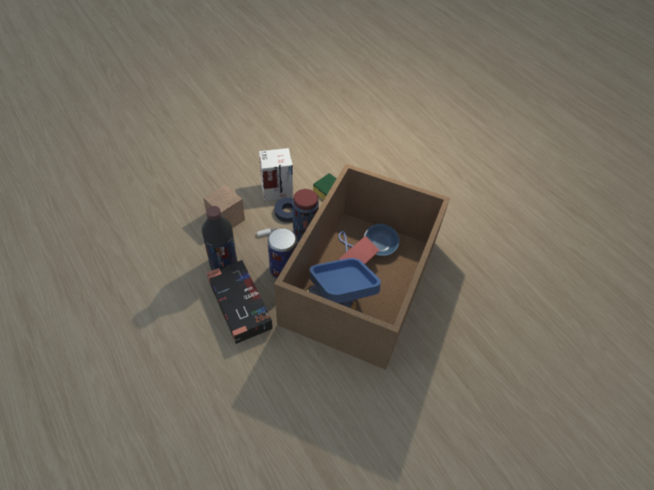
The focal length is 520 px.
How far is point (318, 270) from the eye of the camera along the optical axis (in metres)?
1.167

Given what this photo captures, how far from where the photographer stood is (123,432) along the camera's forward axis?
3.327 ft

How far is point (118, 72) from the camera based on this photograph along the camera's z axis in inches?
67.22

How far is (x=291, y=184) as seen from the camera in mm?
1363

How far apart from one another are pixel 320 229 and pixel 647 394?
0.786 m

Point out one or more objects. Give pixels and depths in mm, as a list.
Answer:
- box [276,174]: 1321 mm
- bowl [383,238]: 1310 mm
- can [280,249]: 1147 mm

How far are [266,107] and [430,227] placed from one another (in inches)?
27.08

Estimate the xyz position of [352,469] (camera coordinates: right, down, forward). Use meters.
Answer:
(0.049, 0.428, 0.991)

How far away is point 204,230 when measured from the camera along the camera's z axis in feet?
3.730

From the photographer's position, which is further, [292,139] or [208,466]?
[292,139]

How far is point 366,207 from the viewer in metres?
1.319

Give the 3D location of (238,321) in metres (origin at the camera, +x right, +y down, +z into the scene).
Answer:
(-0.192, 0.166, 1.127)

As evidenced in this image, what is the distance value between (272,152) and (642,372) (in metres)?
0.996

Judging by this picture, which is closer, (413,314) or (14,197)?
(413,314)

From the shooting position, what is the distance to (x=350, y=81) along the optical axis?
1.731 meters

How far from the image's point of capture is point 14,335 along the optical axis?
3.701 feet

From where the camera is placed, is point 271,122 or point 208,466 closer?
point 208,466

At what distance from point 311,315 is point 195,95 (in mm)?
931
